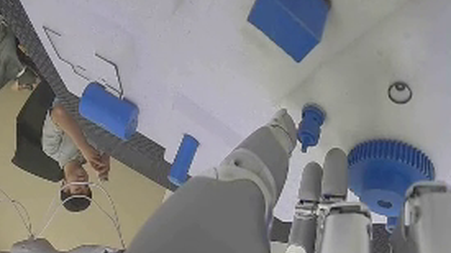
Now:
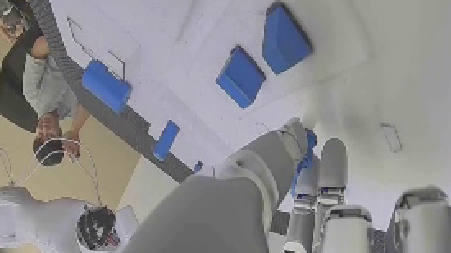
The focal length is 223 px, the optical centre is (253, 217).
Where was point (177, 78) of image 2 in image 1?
[187, 69]
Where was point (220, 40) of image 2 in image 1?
out of view
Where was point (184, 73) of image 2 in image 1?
[195, 57]
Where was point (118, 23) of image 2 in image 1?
[103, 17]
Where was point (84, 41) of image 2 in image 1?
[72, 57]
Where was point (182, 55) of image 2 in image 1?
[189, 27]
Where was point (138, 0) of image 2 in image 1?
out of view
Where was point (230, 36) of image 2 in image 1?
out of view
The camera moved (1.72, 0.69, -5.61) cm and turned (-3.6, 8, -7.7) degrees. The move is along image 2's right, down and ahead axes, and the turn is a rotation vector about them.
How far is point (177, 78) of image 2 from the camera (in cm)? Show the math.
Same point in image 1: (187, 69)
Lens distortion: too large to triangulate
Estimated depth ≈ 17.0 cm
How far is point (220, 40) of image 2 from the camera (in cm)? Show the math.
Same point in image 1: out of view, so can't triangulate
Estimated depth ≈ 11.0 cm
